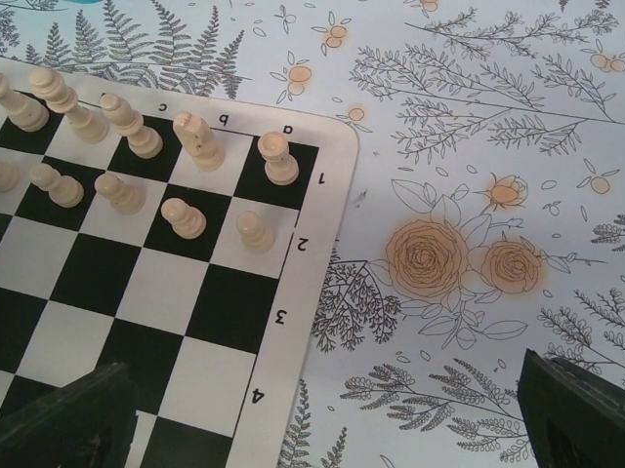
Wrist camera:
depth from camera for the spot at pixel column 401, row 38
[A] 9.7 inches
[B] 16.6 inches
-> A
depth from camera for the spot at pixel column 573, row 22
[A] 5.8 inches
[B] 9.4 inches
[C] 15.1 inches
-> B
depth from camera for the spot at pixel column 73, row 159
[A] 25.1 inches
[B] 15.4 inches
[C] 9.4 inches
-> C
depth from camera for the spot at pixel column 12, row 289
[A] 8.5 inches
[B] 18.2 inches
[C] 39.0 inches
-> A
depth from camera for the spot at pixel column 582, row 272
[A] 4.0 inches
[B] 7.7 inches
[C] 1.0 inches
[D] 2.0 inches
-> B
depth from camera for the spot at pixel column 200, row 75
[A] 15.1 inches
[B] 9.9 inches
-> B
